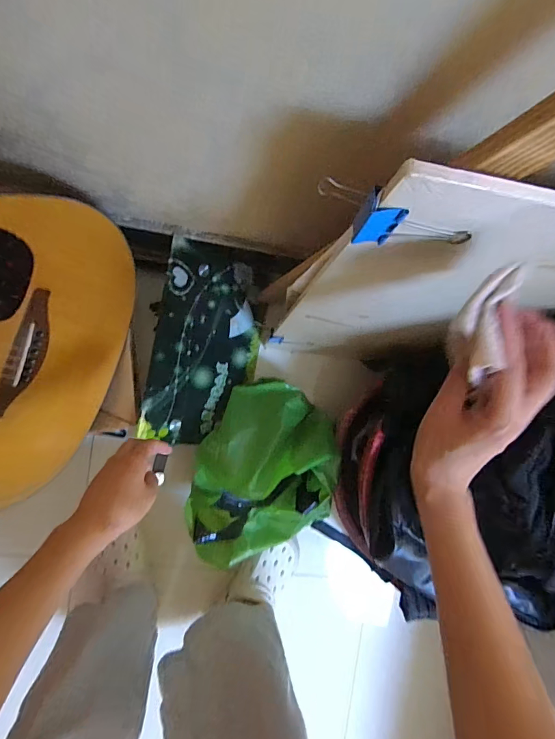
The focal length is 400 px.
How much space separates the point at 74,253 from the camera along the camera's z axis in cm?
54.0

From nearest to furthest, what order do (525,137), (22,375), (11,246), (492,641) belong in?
(525,137) < (492,641) < (11,246) < (22,375)

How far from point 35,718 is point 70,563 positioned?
0.243m

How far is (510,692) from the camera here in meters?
0.247

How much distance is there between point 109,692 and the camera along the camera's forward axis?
0.501m

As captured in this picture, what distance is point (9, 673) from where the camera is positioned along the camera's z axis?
25.6 cm

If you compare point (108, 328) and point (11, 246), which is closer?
point (11, 246)

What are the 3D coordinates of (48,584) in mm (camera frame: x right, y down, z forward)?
(-164, 154, 288)

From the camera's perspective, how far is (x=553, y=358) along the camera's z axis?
27.6 centimetres

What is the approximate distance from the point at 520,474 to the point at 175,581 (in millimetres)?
781

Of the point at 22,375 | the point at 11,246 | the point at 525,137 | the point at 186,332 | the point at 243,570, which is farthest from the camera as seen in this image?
the point at 243,570

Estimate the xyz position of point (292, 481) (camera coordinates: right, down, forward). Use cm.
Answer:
(2.8, 20.4, 73.2)

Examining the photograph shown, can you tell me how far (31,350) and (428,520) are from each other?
17.82 inches

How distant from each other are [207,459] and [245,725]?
34.7 cm

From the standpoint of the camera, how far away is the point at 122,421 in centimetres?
67.9

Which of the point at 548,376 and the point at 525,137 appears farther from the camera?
the point at 548,376

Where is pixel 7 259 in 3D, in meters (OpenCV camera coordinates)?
(-0.276, -0.112, 0.412)

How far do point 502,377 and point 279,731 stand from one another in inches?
17.76

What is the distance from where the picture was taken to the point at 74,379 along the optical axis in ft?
2.073

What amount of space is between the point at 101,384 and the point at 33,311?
0.714 ft

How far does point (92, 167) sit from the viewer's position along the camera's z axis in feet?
1.610

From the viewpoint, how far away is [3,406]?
454mm

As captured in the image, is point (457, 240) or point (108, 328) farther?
point (108, 328)
